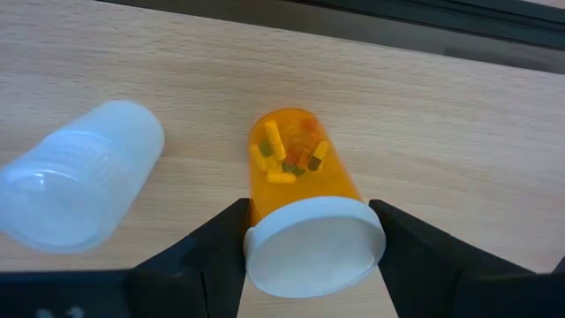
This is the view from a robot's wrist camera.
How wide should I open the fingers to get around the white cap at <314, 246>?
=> 40mm or so.
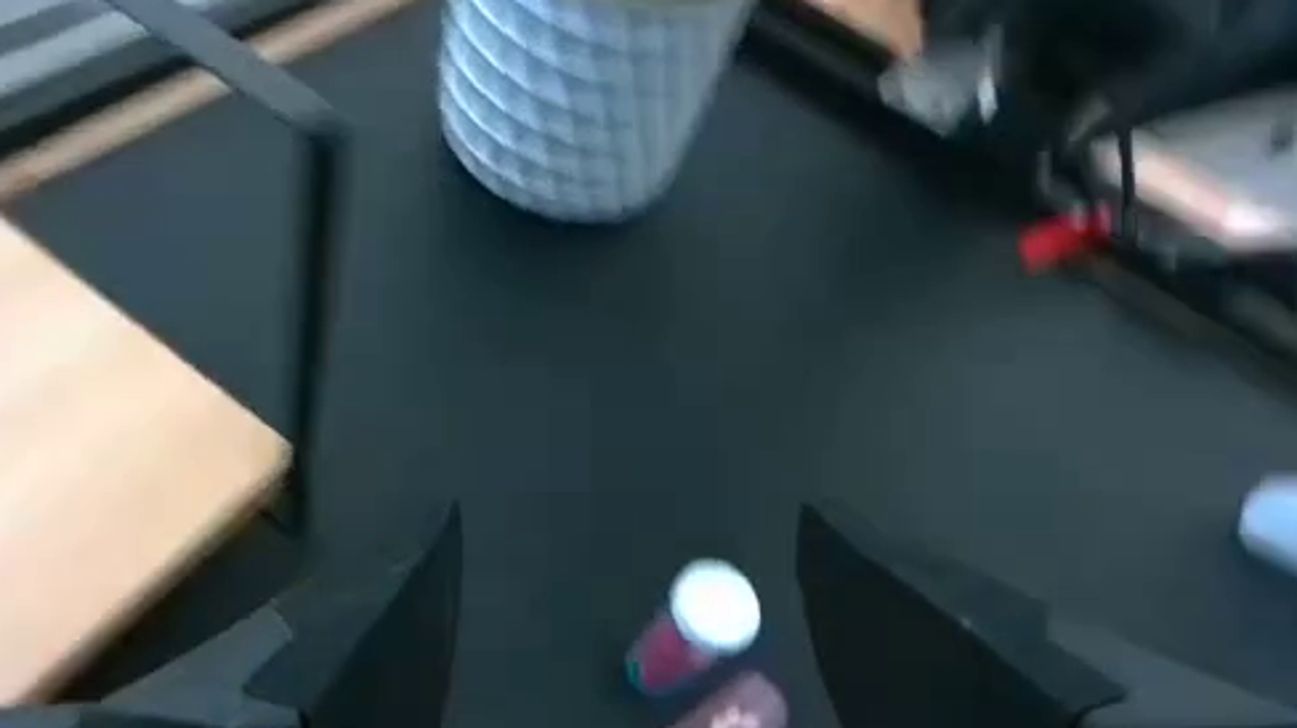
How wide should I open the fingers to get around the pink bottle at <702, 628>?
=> 25mm or so.
